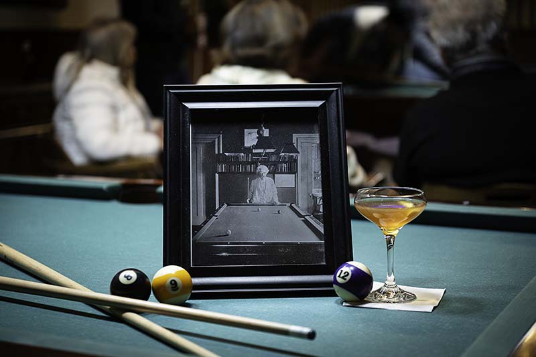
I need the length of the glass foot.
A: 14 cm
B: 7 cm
B

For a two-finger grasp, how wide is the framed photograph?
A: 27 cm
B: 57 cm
A

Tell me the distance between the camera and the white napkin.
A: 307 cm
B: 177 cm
B

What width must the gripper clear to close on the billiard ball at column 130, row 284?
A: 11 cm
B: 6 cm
B

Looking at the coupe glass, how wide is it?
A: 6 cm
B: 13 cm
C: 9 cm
C

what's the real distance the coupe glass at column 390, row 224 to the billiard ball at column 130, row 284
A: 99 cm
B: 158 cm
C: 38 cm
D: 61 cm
C

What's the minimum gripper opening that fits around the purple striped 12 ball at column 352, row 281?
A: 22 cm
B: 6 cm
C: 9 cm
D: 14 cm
B

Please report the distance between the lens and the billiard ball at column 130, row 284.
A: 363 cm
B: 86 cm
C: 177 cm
C

